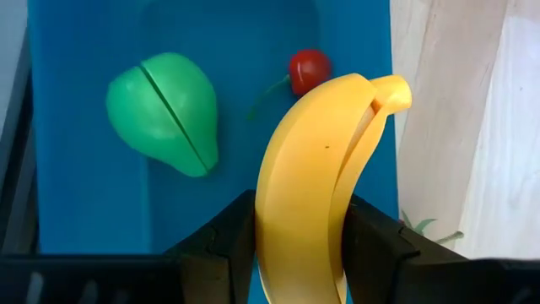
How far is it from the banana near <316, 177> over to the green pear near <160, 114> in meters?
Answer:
0.071
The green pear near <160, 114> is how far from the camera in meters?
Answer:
0.109
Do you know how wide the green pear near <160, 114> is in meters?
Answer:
0.046
